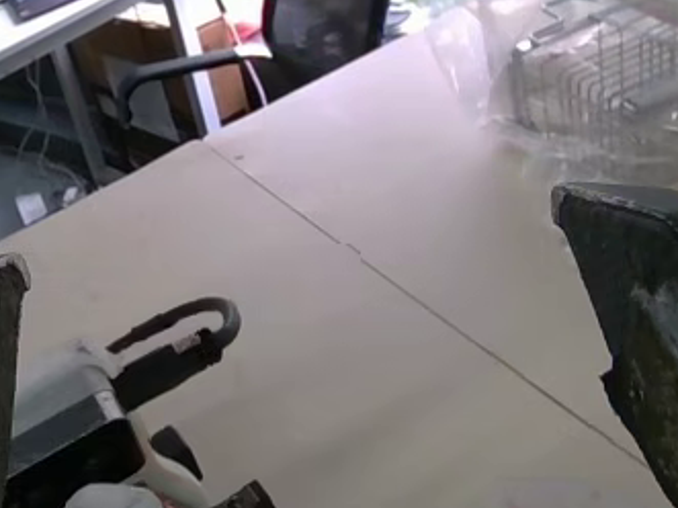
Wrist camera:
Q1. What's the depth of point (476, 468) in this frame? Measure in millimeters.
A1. 414 millimeters

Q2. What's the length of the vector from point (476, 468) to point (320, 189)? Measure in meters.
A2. 0.296 meters

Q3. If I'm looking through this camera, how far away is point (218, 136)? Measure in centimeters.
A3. 76.2 centimeters

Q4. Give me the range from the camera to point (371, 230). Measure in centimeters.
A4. 59.5 centimeters

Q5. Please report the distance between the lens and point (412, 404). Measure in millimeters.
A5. 455 millimeters

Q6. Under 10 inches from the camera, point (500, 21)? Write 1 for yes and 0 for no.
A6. 0

